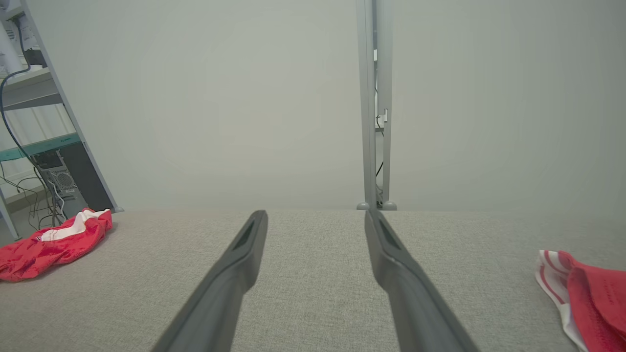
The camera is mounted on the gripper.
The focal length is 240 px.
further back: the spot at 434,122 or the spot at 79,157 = the spot at 79,157
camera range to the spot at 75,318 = 25.6 cm
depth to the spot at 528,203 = 60.5 cm
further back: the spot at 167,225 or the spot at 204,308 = the spot at 167,225
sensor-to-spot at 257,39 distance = 62.1 cm
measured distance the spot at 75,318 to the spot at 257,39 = 64.0 cm
